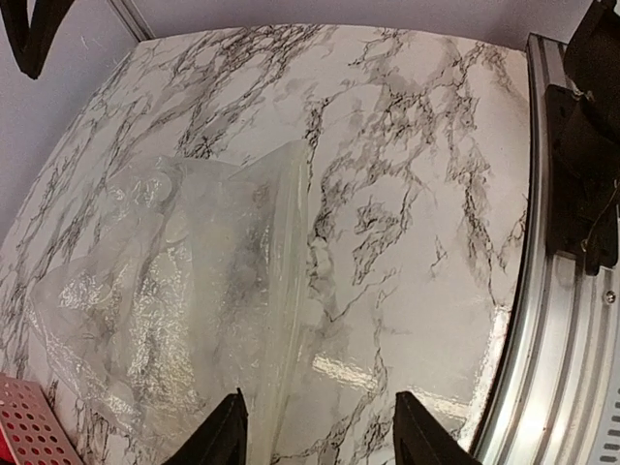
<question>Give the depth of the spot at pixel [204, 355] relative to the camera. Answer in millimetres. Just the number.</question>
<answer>242</answer>
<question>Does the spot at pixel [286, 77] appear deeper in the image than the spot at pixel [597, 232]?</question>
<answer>yes</answer>
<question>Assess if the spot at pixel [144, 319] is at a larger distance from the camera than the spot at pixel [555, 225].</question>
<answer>yes</answer>
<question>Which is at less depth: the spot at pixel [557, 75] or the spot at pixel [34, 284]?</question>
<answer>spot at pixel [557, 75]</answer>
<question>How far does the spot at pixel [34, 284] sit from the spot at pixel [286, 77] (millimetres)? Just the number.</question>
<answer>431</answer>
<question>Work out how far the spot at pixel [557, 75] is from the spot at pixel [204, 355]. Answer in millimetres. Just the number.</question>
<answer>474</answer>
